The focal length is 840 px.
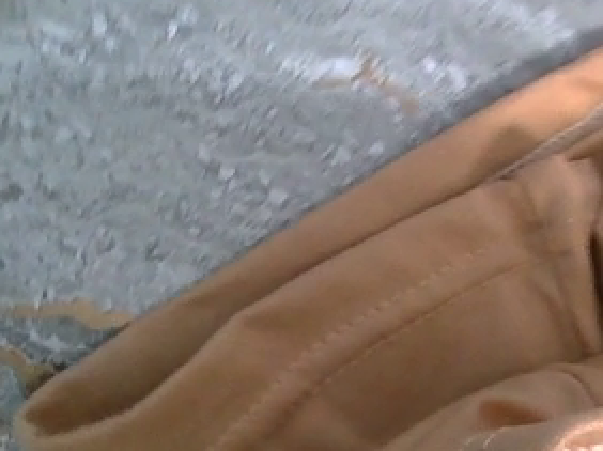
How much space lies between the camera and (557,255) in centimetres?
15.8

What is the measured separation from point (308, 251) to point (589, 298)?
0.057 meters

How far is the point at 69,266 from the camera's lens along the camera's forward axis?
0.437ft

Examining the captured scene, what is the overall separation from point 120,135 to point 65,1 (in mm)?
21

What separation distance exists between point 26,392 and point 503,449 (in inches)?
2.85

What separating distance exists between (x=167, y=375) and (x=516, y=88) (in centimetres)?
8.7

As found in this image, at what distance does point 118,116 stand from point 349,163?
40 mm

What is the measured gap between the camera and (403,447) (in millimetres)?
132

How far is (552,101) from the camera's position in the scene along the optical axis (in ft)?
0.545

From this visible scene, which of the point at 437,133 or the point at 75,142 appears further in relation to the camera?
the point at 437,133

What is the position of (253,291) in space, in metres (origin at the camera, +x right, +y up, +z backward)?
(-0.008, -0.011, -0.143)

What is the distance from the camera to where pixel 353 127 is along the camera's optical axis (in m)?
0.152

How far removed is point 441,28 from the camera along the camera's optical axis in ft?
0.526

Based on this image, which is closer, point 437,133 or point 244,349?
point 244,349

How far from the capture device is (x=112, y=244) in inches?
5.35

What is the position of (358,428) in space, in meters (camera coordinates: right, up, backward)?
(0.010, -0.035, -0.144)

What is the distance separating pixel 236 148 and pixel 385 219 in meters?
0.029

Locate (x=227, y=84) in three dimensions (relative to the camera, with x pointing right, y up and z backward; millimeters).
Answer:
(-12, 23, -144)

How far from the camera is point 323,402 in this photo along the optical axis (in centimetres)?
14.3

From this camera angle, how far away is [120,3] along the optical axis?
0.452 ft
